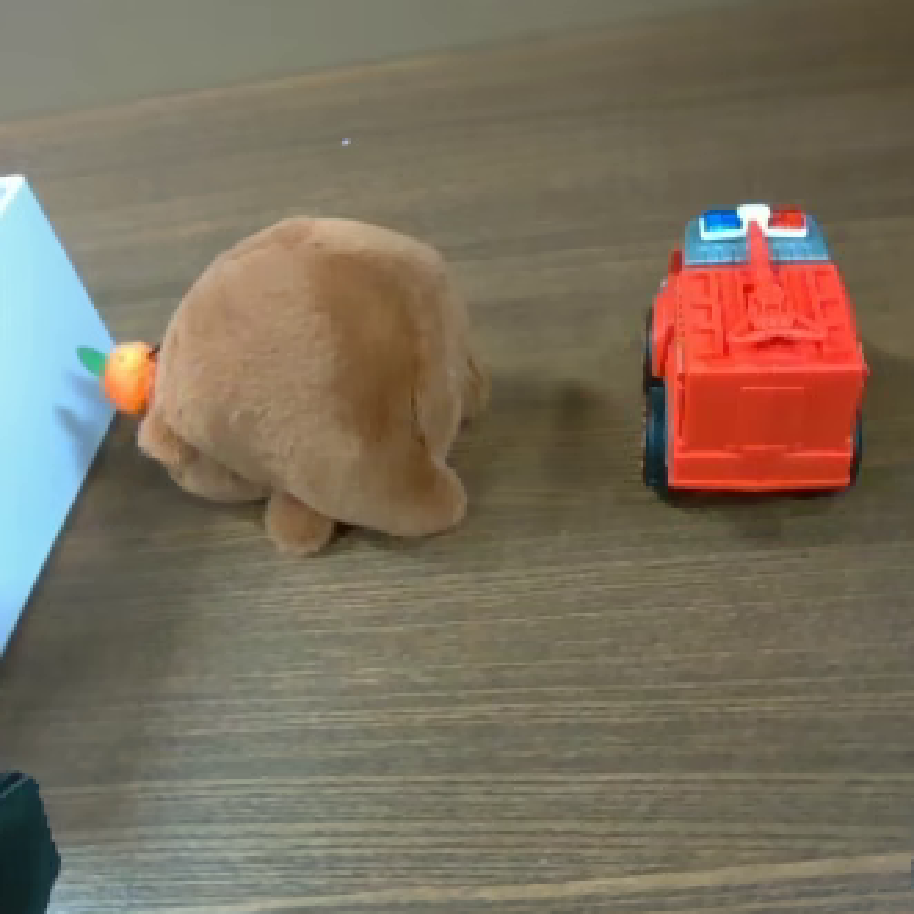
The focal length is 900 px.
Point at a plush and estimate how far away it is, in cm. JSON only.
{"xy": [318, 374], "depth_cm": 25.2}
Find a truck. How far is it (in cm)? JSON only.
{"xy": [760, 354], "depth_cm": 23.4}
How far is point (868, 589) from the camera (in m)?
0.258
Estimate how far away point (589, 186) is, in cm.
42.3
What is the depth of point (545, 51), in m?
0.531
